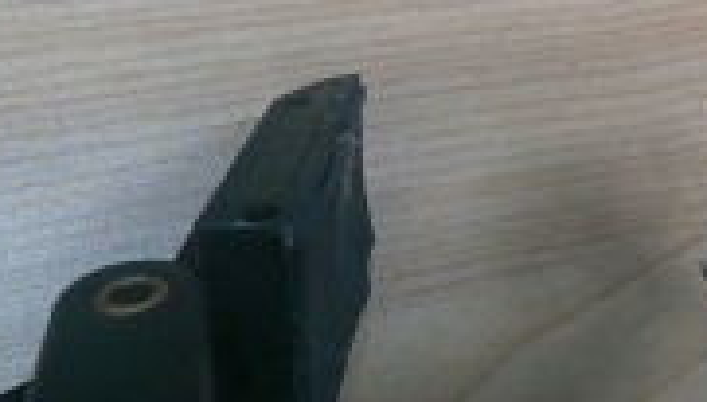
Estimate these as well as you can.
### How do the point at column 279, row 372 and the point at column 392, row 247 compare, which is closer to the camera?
point at column 279, row 372

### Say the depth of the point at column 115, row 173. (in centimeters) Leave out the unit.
11.2

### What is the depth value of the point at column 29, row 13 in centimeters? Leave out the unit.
12.1

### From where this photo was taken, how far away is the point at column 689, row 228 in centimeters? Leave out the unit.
11.5

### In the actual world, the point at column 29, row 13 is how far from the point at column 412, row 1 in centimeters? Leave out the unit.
5.4

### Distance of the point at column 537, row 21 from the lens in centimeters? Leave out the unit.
12.8

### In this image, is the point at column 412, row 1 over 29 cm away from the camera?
no

